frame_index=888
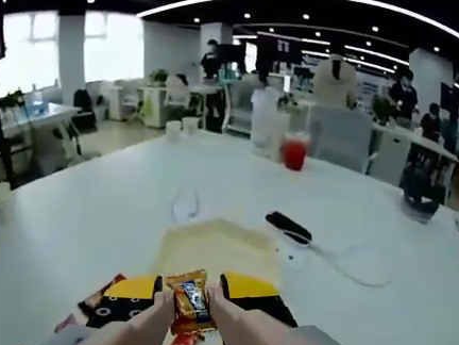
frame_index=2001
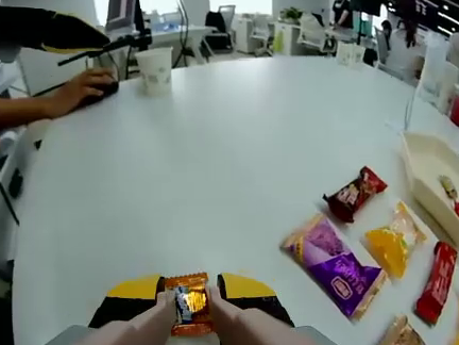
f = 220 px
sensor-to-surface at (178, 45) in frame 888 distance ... 5.7 meters
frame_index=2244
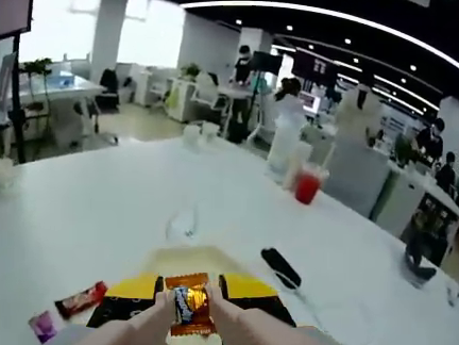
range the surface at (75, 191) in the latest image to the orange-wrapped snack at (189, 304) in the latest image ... 0.5 meters
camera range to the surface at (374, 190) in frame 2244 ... 1.4 meters
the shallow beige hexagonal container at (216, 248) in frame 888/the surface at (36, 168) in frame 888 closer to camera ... the shallow beige hexagonal container at (216, 248) in frame 888
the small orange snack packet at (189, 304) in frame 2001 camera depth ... 0.1 meters
